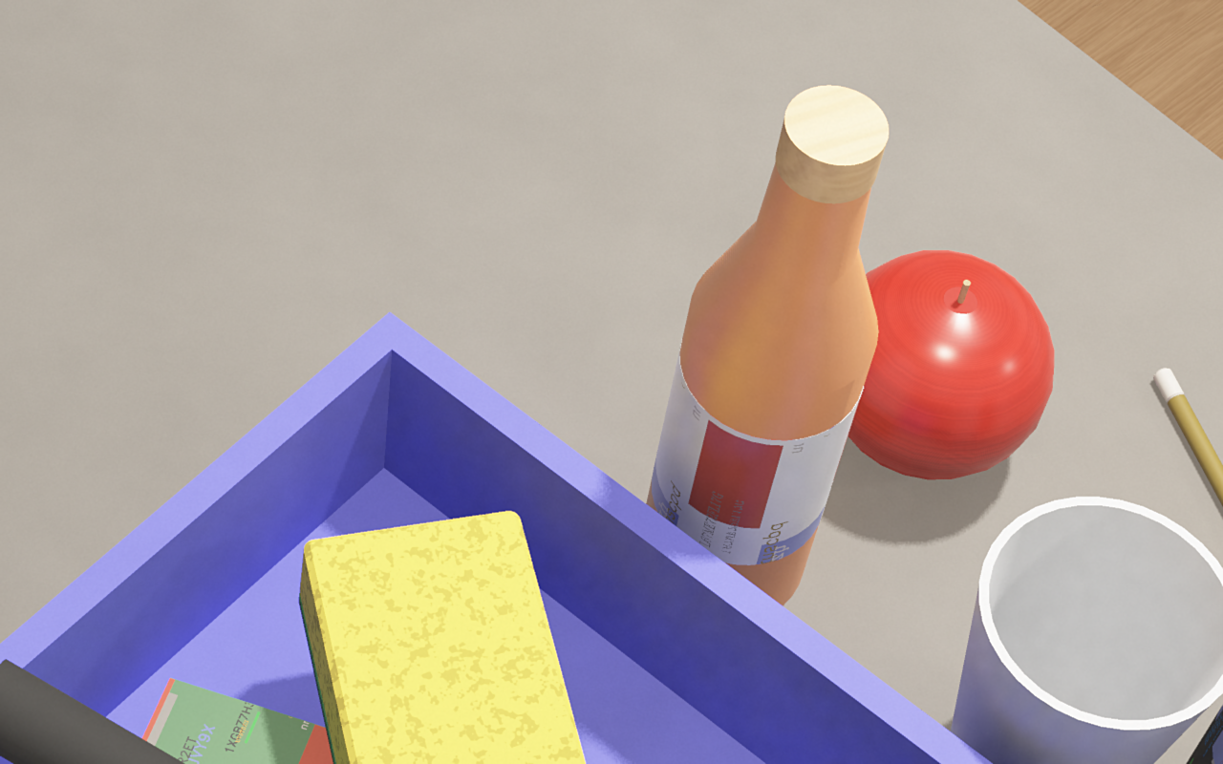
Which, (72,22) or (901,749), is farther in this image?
(72,22)

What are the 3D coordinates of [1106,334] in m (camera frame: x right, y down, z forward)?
(0.191, -0.018, 1.005)

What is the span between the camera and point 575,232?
1006mm

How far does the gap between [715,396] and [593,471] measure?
0.197ft

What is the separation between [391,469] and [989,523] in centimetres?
21.8

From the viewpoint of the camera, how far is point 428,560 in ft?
2.70

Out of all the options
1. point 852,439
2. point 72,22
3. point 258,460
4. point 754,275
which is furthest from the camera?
point 72,22

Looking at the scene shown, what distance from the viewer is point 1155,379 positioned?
990 mm

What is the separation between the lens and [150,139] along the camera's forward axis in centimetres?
101.0

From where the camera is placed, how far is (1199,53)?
6.572 feet

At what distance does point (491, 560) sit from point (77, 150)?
0.28m

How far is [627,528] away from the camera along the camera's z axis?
842 mm

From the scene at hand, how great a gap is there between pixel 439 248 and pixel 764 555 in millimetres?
200

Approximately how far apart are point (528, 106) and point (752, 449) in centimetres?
26.6

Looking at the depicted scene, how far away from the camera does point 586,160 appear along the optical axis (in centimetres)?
102.8

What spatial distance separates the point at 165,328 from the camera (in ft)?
3.15

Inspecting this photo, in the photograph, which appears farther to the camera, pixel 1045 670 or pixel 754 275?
pixel 1045 670

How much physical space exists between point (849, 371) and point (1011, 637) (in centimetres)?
12.9

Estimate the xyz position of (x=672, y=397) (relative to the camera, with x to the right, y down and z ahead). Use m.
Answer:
(0.020, 0.005, 0.848)

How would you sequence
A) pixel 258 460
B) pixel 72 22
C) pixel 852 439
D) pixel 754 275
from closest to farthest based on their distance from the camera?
pixel 754 275 → pixel 258 460 → pixel 852 439 → pixel 72 22

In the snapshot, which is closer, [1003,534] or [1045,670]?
[1003,534]

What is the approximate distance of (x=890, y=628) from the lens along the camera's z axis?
36.13 inches

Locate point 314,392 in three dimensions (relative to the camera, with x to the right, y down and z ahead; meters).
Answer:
(-0.098, 0.004, 0.858)
